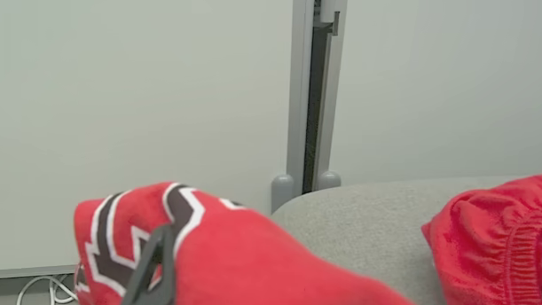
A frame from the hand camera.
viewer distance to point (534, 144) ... 84 centimetres
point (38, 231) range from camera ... 74 centimetres
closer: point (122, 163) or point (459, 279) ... point (459, 279)
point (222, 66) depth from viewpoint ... 70 centimetres
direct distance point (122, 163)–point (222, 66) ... 23 centimetres
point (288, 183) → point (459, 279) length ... 52 centimetres
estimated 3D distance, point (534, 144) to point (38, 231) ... 90 centimetres
